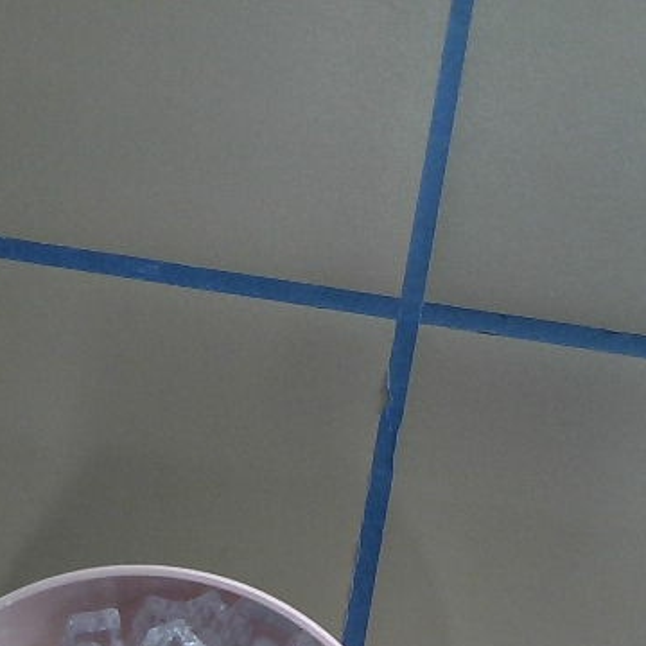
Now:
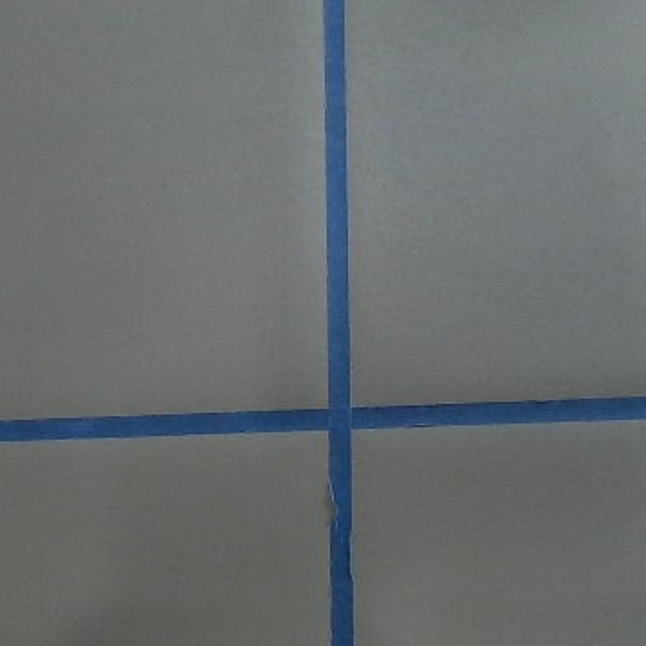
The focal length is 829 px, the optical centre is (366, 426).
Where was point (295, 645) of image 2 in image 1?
[325, 522]
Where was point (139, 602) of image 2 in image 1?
[178, 452]
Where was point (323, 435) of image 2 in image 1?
[391, 323]
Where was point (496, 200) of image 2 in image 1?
[608, 119]
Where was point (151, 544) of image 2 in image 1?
[200, 398]
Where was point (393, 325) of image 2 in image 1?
[481, 227]
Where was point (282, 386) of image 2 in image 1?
[358, 267]
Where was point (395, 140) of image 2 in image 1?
[519, 37]
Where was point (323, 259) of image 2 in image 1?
[423, 145]
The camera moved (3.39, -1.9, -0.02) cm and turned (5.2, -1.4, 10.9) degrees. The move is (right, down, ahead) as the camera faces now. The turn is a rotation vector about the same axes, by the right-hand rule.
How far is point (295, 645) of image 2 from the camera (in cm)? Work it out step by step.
In image 1: (325, 522)
Lens distortion: small
Corrected for the turn = (325, 522) rotated by (-5.2, 1.4, -10.9) degrees = (371, 603)
Shift in x = 371 − 295 = 76 px
Pixels from centre = 371 − 366 = 5 px
Depth = (focal length × move right − pixels from centre × move ahead) ÷ shift = (829 × 3.39 − 5 × (-0.02)) ÷ 76 = (2810.31 − (-0.1)) ÷ 76 = 2810.41 ÷ 76 = 37.0 cm
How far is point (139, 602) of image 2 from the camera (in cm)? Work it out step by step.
In image 1: (178, 452)
Lens distortion: small
Corrected for the turn = (178, 452) rotated by (-5.2, 1.4, -10.9) degrees = (213, 560)
Shift in x = 213 − 139 = 74 px
Pixels from centre = 213 − 366 = -153 px
Depth = (focal length × move right − pixels from centre × move ahead) ÷ shift = (829 × 3.39 − (-153) × (-0.02)) ÷ 74 = (2810.31 − 3.06) ÷ 74 = 2807.25 ÷ 74 = 37.9 cm
